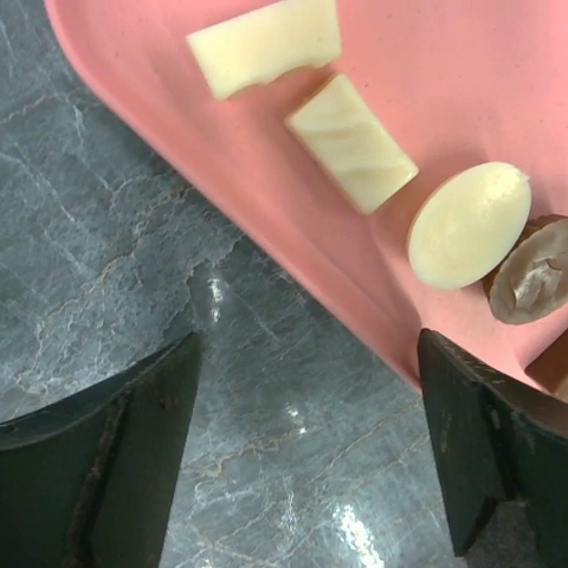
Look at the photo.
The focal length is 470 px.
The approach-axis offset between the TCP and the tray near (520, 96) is 5 cm.
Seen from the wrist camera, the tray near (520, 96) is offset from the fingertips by 6 cm to the right.
